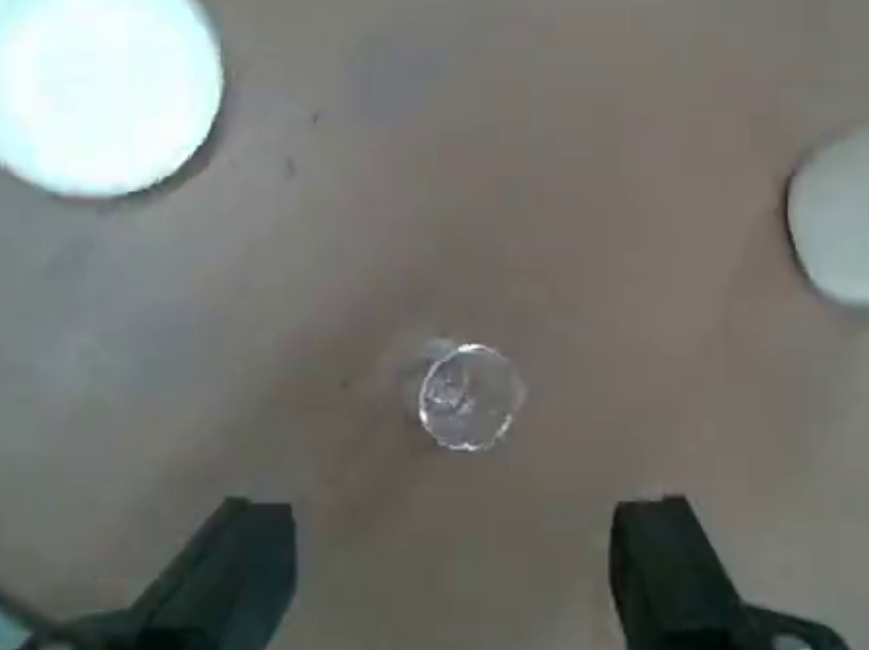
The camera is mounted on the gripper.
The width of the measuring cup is 3.2 inches.
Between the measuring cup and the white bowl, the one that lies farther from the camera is the measuring cup.
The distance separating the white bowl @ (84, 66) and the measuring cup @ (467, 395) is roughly 11.6 inches.
